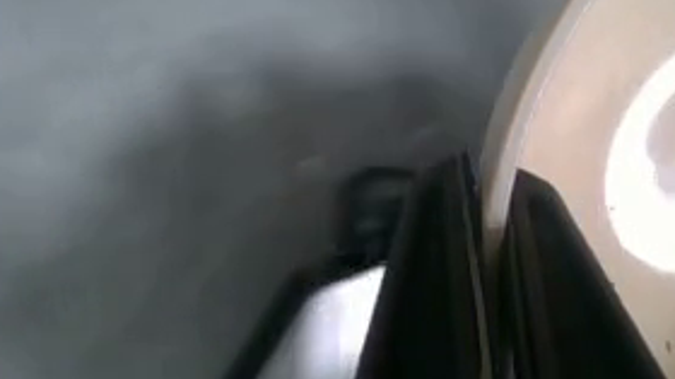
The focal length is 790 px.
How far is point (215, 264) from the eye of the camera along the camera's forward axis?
2.314 ft

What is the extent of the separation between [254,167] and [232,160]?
0.02 meters

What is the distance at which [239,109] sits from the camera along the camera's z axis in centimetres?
69.2

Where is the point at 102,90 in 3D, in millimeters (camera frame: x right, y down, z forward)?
(-190, -80, 673)

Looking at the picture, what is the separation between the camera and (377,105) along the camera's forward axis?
712 millimetres

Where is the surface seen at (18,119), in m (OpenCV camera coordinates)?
(-0.253, -0.055, 0.664)

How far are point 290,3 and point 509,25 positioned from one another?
20.3 centimetres

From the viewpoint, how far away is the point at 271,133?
69.9cm

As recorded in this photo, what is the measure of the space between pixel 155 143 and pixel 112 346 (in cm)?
17.9

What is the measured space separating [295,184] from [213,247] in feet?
0.29

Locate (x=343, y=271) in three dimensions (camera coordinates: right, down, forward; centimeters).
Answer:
(0.5, 5.1, 48.7)

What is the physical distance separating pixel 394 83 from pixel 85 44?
0.26 m

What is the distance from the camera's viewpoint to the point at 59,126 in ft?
2.20

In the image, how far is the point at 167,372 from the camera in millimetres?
710

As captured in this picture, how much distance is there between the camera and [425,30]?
71.4 cm

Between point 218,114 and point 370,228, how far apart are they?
237 millimetres

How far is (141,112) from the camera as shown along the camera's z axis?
67.9cm

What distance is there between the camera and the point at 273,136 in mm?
700
